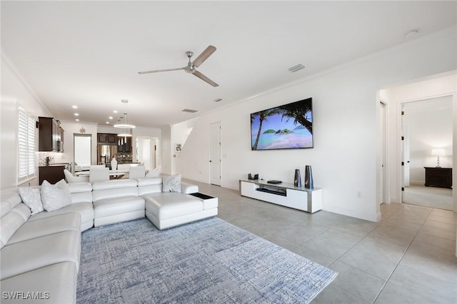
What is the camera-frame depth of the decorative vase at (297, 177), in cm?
415.6
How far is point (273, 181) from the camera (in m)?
4.678
